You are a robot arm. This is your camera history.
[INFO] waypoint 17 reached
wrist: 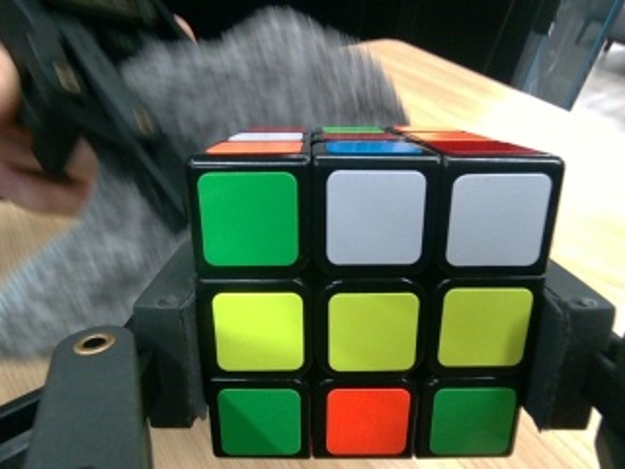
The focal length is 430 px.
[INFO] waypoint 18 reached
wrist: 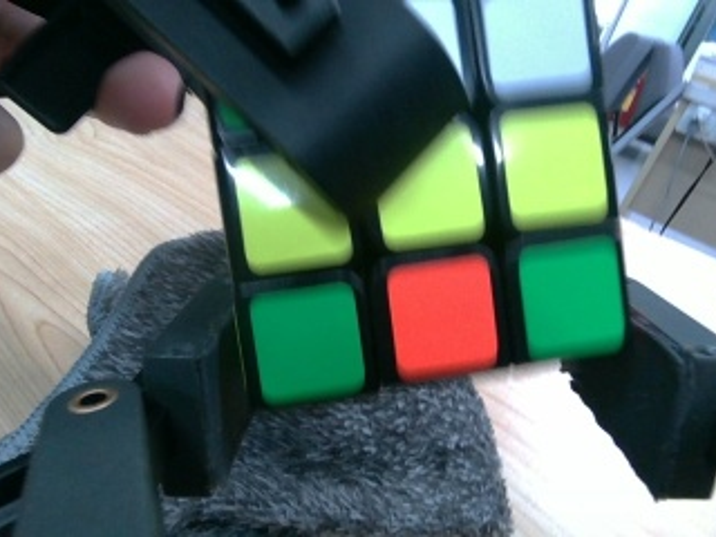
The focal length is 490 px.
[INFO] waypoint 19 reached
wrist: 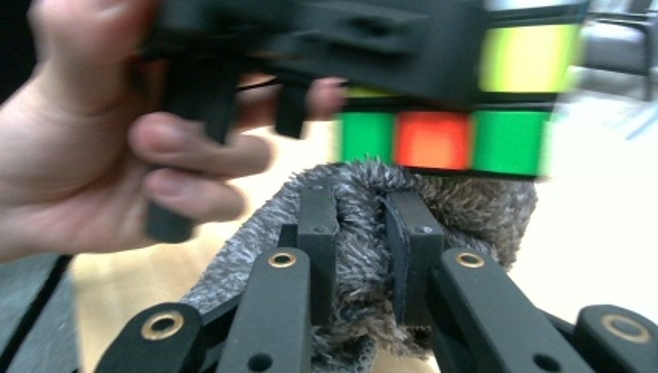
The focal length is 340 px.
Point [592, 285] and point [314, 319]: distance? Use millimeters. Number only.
247
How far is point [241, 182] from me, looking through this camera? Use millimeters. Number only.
365
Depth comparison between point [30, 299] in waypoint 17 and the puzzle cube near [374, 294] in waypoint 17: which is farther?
point [30, 299] in waypoint 17
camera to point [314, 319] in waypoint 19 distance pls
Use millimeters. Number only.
78
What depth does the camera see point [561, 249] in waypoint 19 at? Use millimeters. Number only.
265
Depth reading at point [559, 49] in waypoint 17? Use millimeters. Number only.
1644
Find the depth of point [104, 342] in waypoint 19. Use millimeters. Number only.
208
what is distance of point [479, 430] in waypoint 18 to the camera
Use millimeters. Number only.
167
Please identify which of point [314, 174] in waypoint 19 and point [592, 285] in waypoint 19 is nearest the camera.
point [314, 174] in waypoint 19
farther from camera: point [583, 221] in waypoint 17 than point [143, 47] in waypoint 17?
yes
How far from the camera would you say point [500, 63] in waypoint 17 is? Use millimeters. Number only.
1324
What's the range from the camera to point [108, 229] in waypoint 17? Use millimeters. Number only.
136
